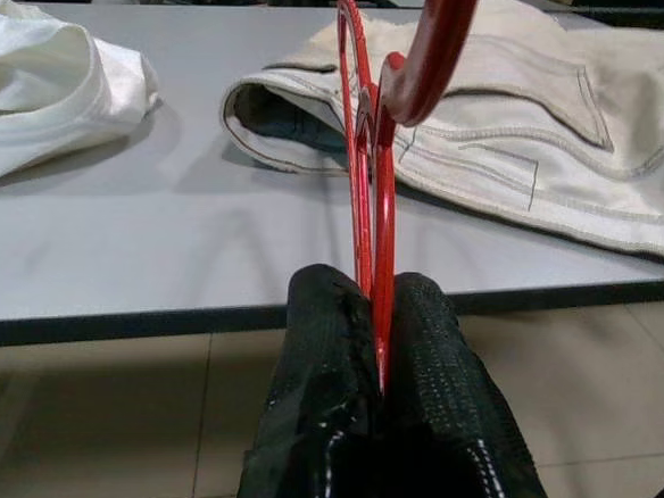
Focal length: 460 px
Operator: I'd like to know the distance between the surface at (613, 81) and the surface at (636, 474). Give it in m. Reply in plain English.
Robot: Between the surface at (613, 81) and the surface at (636, 474), the distance is 0.793 metres.
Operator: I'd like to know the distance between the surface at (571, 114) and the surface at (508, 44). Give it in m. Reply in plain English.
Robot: Between the surface at (571, 114) and the surface at (508, 44), the distance is 0.133 metres.
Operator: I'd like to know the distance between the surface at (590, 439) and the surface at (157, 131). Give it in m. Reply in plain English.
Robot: Between the surface at (590, 439) and the surface at (157, 131), the distance is 0.946 metres.
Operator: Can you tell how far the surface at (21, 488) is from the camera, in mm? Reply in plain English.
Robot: Measured from the camera, the surface at (21, 488) is 802 millimetres away.
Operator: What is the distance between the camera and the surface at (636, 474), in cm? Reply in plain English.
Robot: Measured from the camera, the surface at (636, 474) is 83.2 centimetres away.
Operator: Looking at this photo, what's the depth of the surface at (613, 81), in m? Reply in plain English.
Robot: The depth of the surface at (613, 81) is 0.362 metres.
